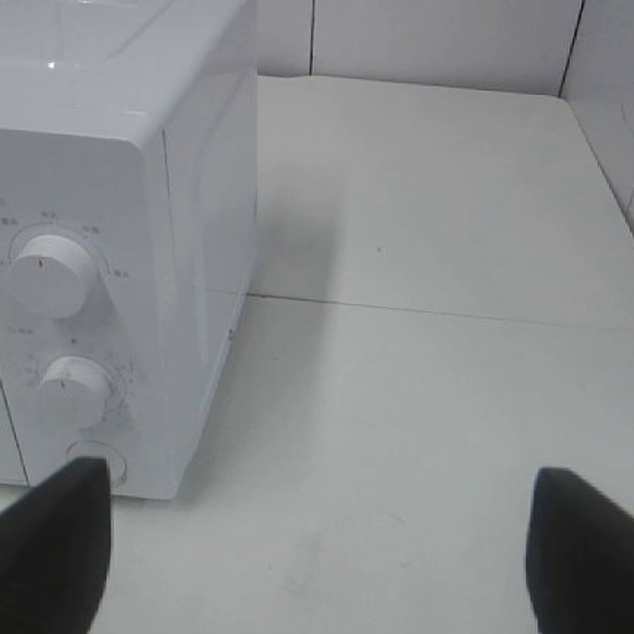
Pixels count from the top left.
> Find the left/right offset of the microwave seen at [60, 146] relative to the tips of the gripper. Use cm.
11.0 cm to the left, more or less.
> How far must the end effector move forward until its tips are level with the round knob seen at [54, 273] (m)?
0.223 m forward.
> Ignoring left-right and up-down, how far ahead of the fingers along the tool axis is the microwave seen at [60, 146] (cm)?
22.2 cm along the approach axis.
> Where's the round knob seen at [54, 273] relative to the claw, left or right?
My answer: left.
